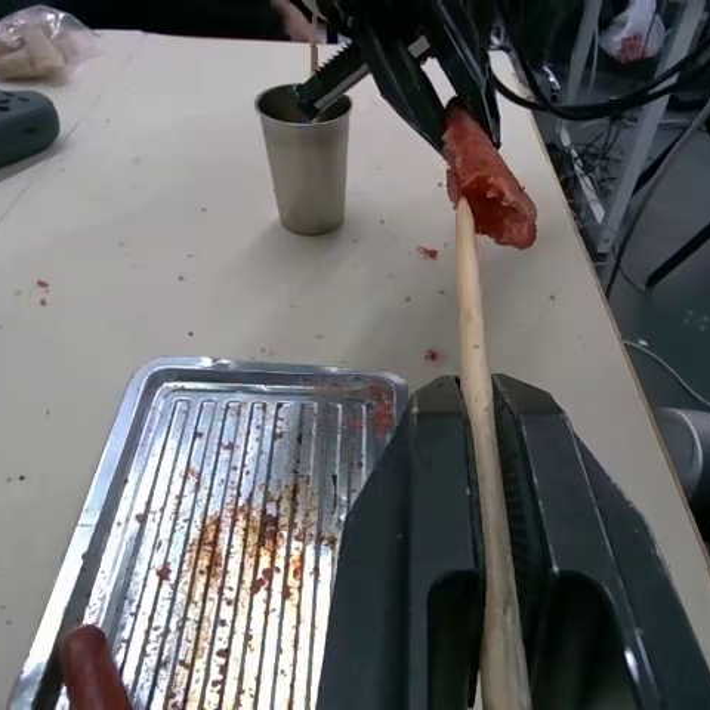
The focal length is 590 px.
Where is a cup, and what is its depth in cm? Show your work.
Location: (305, 148)
Edges: (269, 157), (347, 163)
Size in pixels = √((347 - 269)² + (163 - 157)²) = 78 px
True size ≈ 5.0 cm
Depth = focal length × true size / size in pixels = 590 × 5.0 / 78 = 37.8 cm
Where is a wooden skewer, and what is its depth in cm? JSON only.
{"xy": [506, 688], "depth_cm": 6.2}
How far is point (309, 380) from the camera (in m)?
0.302
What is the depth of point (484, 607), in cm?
6.6
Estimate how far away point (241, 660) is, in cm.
21.2
